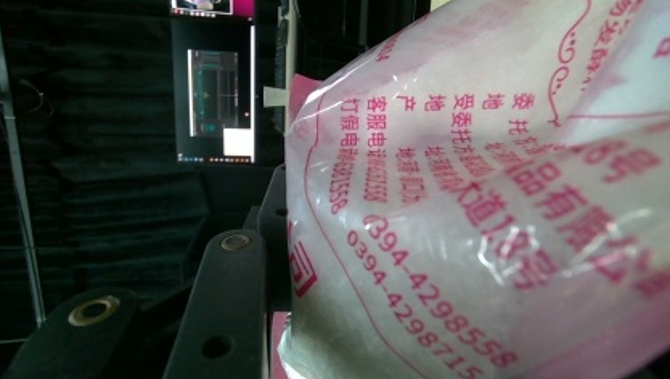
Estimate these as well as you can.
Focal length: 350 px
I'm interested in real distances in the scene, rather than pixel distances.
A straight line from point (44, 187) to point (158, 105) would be 96 cm long.
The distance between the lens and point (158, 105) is 236 cm.
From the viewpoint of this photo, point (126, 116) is 235 cm away.
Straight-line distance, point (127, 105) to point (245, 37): 100 cm.
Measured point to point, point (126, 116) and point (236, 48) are 98 cm apart.
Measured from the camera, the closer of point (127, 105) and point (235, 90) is point (235, 90).
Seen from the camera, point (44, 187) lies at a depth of 235 cm.
